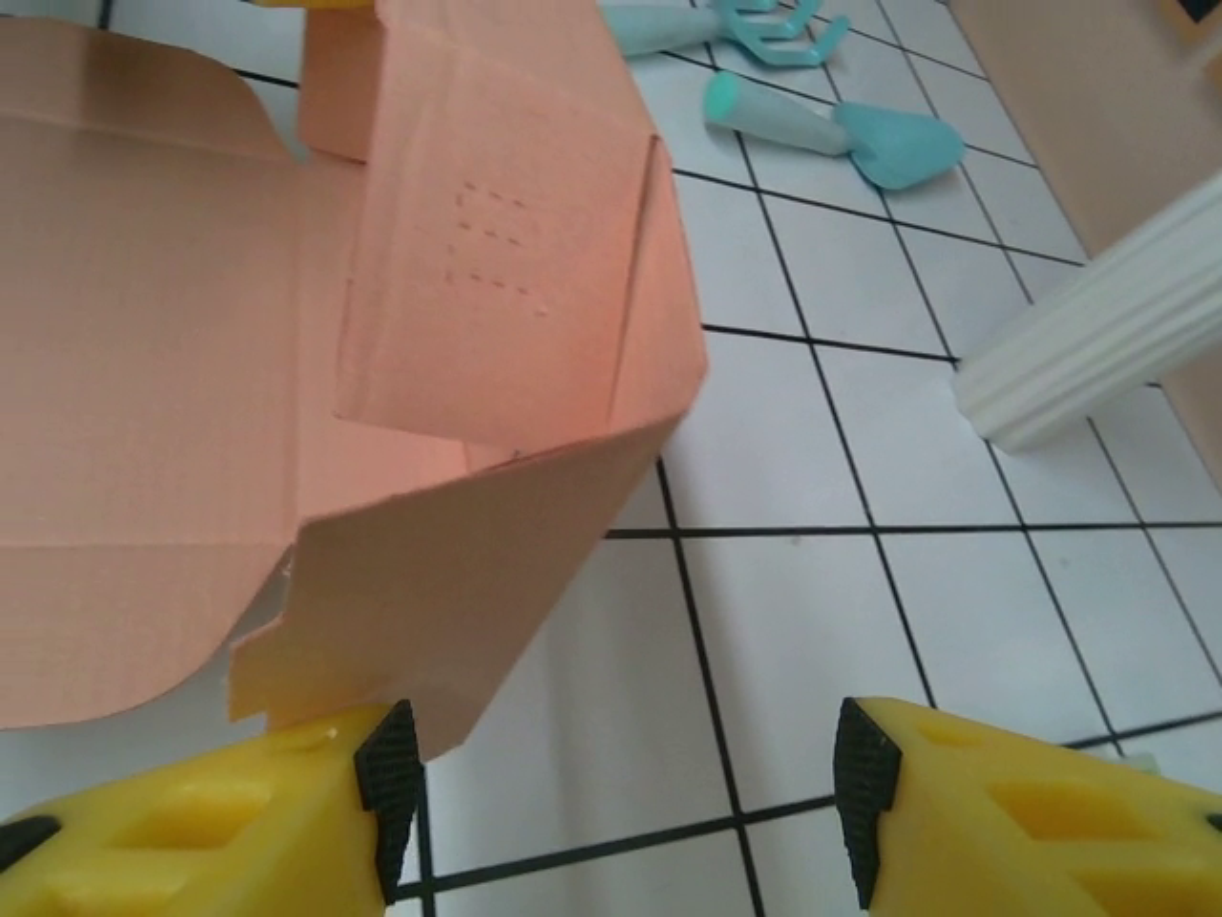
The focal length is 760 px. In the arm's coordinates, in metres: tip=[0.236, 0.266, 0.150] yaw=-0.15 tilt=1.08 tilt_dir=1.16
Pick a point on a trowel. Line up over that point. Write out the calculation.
Trowel: pixel (841, 128)
Going straight down, the gripper lands at: (399, 848)
Gap right in the picture ≈ 0.200 m
Gap up in the picture ≈ 0.384 m
Picture right, in the arm's axes = (cos(yaw), sin(yaw)) = (cos(-0.15), sin(-0.15)) = (0.989, -0.149)
Picture up, in the arm's axes = (-sin(yaw), cos(yaw)) = (0.149, 0.989)
Move = gap right * picture right + gap up * picture up = 0.200 * (0.989, -0.149) + 0.384 * (0.149, 0.989) = (0.255, 0.350) m
Goal = tip + move = (0.236, 0.266) + (0.255, 0.350) = (0.491, 0.616) m
Length of the move = sqrt(0.255^2 + 0.350^2) = 0.433 m
Lined up before moving (within 0.02 m)? 0.433 >= 0.02, so no
